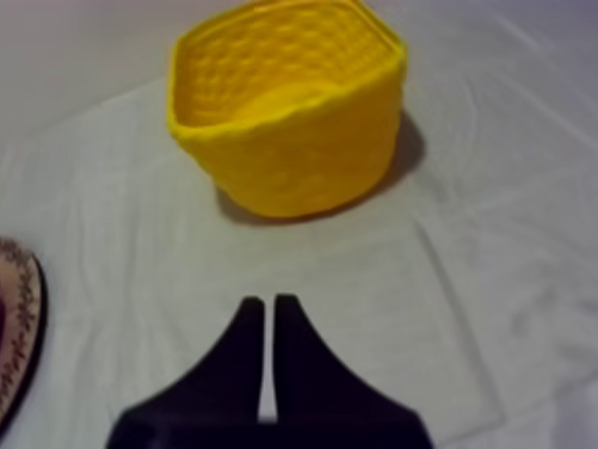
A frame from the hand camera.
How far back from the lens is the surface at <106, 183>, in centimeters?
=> 47
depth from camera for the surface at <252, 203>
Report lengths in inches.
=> 14
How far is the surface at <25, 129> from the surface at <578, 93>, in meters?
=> 0.74
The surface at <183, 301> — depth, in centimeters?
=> 34
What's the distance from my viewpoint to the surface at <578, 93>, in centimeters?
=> 40
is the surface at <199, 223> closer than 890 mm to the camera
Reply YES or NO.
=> YES.
